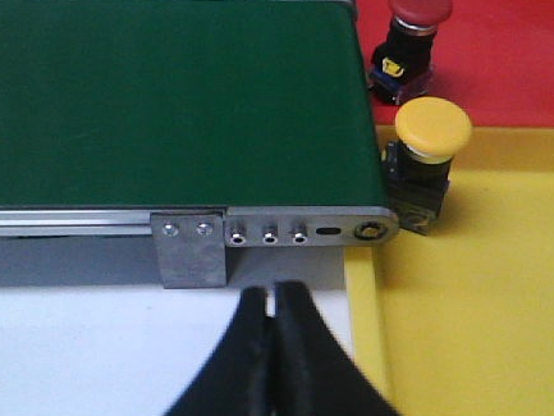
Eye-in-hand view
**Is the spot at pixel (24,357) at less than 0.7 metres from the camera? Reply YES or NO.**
YES.

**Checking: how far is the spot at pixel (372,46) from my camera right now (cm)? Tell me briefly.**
The spot at pixel (372,46) has a depth from the camera of 45.5 centimetres.

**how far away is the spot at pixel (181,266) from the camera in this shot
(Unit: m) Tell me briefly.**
The depth of the spot at pixel (181,266) is 0.319 metres.

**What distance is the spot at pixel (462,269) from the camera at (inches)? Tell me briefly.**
The estimated depth of the spot at pixel (462,269) from the camera is 13.9 inches.

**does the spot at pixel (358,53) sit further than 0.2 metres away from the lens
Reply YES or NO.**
YES.

